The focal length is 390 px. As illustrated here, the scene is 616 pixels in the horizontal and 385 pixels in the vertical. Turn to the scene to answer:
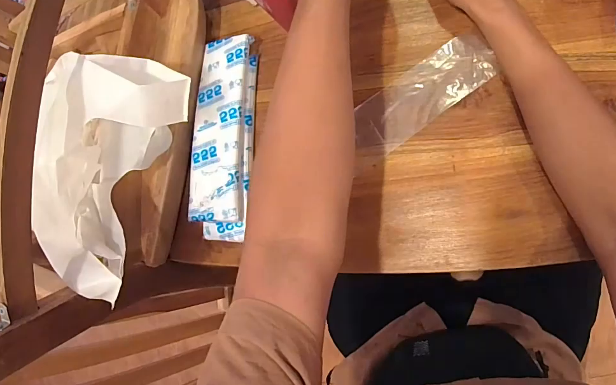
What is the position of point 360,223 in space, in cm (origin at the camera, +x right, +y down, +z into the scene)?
(5.2, 3.1, 39.2)

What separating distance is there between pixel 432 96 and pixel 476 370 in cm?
35.1

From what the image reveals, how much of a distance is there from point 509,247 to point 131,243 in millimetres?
410

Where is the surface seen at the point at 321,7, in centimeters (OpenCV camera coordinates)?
(0.6, -14.7, 29.1)

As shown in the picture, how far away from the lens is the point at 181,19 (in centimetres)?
44.7

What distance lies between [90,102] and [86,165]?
0.075m

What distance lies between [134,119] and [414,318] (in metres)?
0.424

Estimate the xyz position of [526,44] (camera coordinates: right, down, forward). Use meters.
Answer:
(0.189, -0.129, 0.288)

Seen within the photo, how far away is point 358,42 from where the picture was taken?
1.324ft

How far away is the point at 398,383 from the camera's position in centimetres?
45.6

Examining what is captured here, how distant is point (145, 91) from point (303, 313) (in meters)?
0.243

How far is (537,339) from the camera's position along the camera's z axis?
0.436 metres

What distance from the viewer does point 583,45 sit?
0.309 metres

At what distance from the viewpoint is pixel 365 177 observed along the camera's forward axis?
391 mm

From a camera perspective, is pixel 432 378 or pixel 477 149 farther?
pixel 432 378

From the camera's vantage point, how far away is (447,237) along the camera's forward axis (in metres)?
0.358

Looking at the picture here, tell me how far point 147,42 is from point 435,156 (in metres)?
0.372

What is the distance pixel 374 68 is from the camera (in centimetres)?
40.1

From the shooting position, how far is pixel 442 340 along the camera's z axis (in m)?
0.470

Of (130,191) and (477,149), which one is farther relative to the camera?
(130,191)
